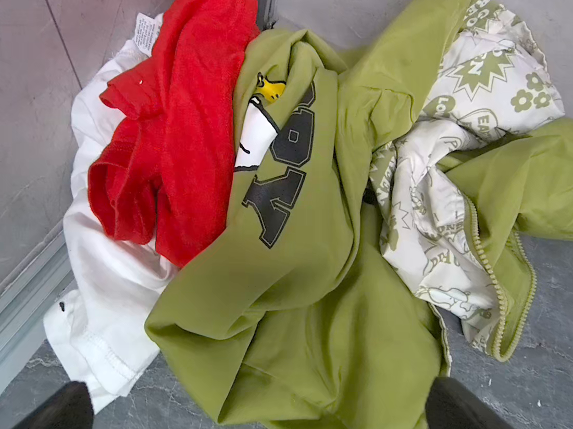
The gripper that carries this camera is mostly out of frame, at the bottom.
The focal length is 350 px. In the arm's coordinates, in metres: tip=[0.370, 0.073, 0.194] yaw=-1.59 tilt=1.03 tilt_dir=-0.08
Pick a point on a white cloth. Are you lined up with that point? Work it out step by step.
White cloth: pixel (108, 288)
Spot straight below the gripper: (233, 427)
Gap right in the image ≈ -0.088 m
Gap up in the image ≈ 0.076 m
Image right, in the arm's axes = (cos(yaw), sin(yaw)) = (cos(-1.59), sin(-1.59)) = (-0.019, -1.000)
Image up, in the arm's axes = (-sin(yaw), cos(yaw)) = (1.000, -0.019)
Move = gap right × image right + gap up × image up = -0.088 × (-0.019, -1.000) + 0.076 × (1.000, -0.019) = (0.078, 0.087) m
New position = tip + move = (0.370, 0.073) + (0.078, 0.087) = (0.448, 0.160) m
Distance to move = √(0.078² + 0.087²) = 0.117 m
Lined up (within 0.02 m)? 0.117 ≥ 0.02, so no
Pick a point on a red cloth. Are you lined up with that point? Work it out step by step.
Red cloth: pixel (178, 142)
Spot straight below the gripper: (233, 427)
Gap right in the image ≈ -0.044 m
Gap up in the image ≈ 0.144 m
Image right, in the arm's axes = (cos(yaw), sin(yaw)) = (cos(-1.59), sin(-1.59)) = (-0.019, -1.000)
Image up, in the arm's axes = (-sin(yaw), cos(yaw)) = (1.000, -0.019)
Move = gap right × image right + gap up × image up = -0.044 × (-0.019, -1.000) + 0.144 × (1.000, -0.019) = (0.145, 0.041) m
New position = tip + move = (0.370, 0.073) + (0.145, 0.041) = (0.515, 0.114) m
Distance to move = √(0.145² + 0.041²) = 0.151 m
Lined up (within 0.02 m)? 0.151 ≥ 0.02, so no
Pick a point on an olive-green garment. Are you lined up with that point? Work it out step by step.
Olive-green garment: pixel (303, 277)
Spot straight below the gripper: (233, 427)
Gap right in the image ≈ 0.039 m
Gap up in the image ≈ 0.073 m
Image right, in the arm's axes = (cos(yaw), sin(yaw)) = (cos(-1.59), sin(-1.59)) = (-0.019, -1.000)
Image up, in the arm's axes = (-sin(yaw), cos(yaw)) = (1.000, -0.019)
Move = gap right × image right + gap up × image up = 0.039 × (-0.019, -1.000) + 0.073 × (1.000, -0.019) = (0.072, -0.040) m
New position = tip + move = (0.370, 0.073) + (0.072, -0.040) = (0.442, 0.033) m
Distance to move = √(0.072² + (-0.040)²) = 0.082 m
Lined up (within 0.02 m)? 0.082 ≥ 0.02, so no
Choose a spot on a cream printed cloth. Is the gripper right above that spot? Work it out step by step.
Cream printed cloth: pixel (481, 87)
Spot straight below the gripper: (233, 427)
Gap right in the image ≈ 0.202 m
Gap up in the image ≈ 0.233 m
Image right, in the arm's axes = (cos(yaw), sin(yaw)) = (cos(-1.59), sin(-1.59)) = (-0.019, -1.000)
Image up, in the arm's axes = (-sin(yaw), cos(yaw)) = (1.000, -0.019)
Move = gap right × image right + gap up × image up = 0.202 × (-0.019, -1.000) + 0.233 × (1.000, -0.019) = (0.229, -0.206) m
New position = tip + move = (0.370, 0.073) + (0.229, -0.206) = (0.599, -0.133) m
Distance to move = √(0.229² + (-0.206)²) = 0.308 m
Lined up (within 0.02 m)? 0.308 ≥ 0.02, so no
